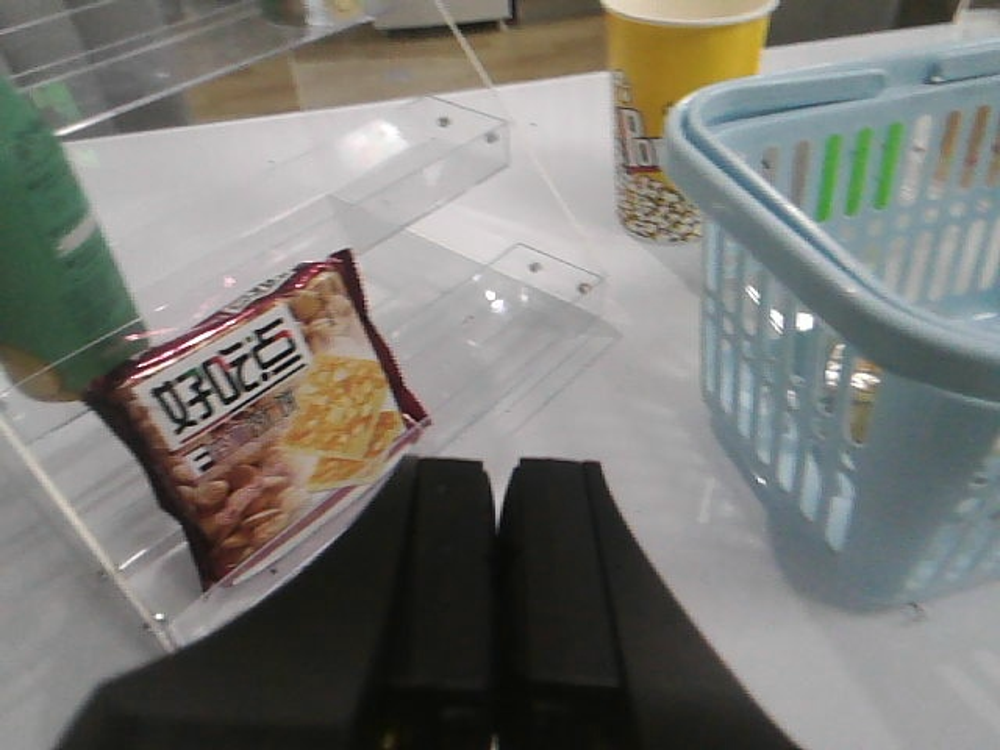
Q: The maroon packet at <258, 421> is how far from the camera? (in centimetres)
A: 37.0 cm.
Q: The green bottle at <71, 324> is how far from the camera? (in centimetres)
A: 34.0 cm.
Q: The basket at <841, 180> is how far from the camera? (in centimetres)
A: 42.9 cm.
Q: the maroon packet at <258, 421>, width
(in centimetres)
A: 13.7 cm.
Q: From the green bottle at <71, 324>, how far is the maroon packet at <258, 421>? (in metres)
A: 0.091 m.
